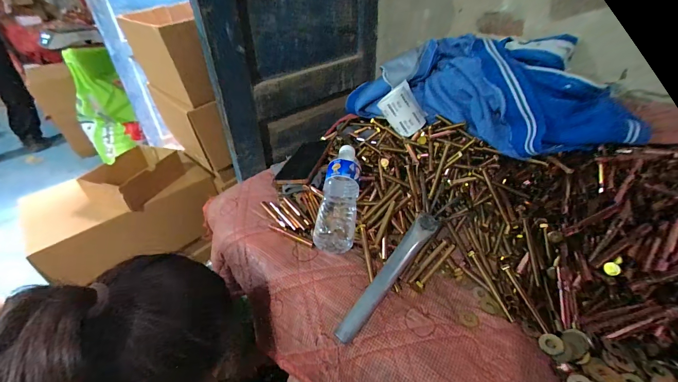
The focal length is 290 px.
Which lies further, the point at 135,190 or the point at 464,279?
the point at 135,190

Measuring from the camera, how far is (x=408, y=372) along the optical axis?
1.107ft

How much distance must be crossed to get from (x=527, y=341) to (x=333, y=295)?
0.805 ft

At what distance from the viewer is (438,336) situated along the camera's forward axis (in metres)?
0.358

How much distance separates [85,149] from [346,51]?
60.64 inches

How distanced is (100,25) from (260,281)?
1.304 metres

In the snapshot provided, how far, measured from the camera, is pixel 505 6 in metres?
0.565

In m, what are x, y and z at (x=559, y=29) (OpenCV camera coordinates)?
(0.406, -0.298, 0.540)

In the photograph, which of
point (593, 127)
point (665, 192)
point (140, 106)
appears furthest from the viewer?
point (140, 106)

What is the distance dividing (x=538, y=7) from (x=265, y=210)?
24.53 inches

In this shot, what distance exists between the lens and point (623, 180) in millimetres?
413

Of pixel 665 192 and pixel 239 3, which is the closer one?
pixel 665 192

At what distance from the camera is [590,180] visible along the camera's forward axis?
17.98 inches

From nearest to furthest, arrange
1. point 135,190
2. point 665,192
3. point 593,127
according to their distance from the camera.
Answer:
point 665,192 < point 593,127 < point 135,190

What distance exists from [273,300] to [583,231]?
0.449 meters

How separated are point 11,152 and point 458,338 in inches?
90.31

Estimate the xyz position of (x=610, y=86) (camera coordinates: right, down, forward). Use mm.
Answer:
(468, -180, 505)

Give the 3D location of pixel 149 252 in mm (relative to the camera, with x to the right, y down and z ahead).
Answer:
(-452, 145, 700)

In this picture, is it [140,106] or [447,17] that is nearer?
[447,17]

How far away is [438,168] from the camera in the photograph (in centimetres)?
52.3

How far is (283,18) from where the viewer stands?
2.148ft

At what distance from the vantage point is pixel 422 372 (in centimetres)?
33.3

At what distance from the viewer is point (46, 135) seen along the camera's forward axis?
1.596 metres
